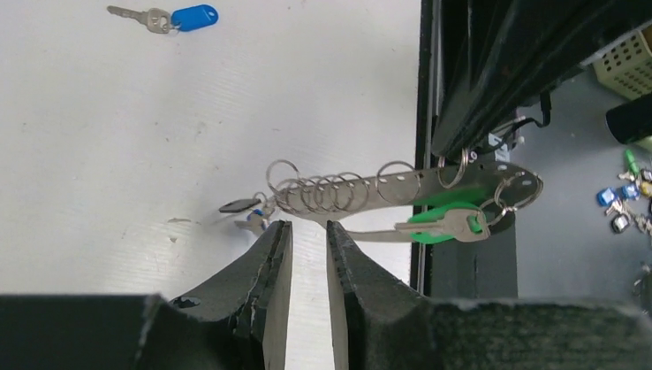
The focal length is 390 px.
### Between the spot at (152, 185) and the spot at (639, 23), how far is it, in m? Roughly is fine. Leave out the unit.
0.31

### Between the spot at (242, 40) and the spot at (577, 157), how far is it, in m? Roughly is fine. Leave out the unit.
0.54

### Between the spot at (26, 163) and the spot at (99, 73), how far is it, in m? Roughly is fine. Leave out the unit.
0.09

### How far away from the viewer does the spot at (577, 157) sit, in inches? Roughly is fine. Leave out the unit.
24

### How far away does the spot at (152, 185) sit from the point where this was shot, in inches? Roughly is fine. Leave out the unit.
12

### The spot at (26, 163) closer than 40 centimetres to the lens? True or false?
True

